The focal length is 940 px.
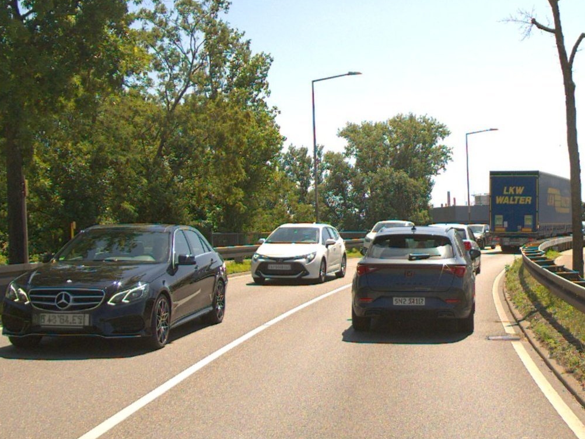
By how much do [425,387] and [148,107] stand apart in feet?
110

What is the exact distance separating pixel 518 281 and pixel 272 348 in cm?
1013

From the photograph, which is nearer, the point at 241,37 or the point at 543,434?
the point at 543,434

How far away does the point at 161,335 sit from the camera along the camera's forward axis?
39.3 feet

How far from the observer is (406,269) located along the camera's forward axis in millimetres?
12197

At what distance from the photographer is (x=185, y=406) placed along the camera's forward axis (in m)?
8.08

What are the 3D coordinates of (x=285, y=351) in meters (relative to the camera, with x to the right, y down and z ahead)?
(-0.08, 1.50, 11.26)

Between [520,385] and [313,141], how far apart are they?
40.1 meters

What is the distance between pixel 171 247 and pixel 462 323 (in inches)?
171

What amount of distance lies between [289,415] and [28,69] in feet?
39.3

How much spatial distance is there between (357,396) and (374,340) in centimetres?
389

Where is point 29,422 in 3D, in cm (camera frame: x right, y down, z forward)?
(-201, 149, 755)

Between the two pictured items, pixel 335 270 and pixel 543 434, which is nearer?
pixel 543 434

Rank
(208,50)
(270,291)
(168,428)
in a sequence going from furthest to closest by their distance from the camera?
(208,50) → (270,291) → (168,428)

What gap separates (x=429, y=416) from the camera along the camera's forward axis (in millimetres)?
7403

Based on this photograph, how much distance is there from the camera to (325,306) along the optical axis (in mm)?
17045

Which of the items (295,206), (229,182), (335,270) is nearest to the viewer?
(335,270)

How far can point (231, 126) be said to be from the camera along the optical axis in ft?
111

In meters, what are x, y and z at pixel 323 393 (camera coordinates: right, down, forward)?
(0.29, 1.50, 8.58)

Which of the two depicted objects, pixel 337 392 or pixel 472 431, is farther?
pixel 337 392

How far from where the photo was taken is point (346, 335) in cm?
1283

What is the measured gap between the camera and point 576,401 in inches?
307

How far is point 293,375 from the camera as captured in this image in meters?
9.49
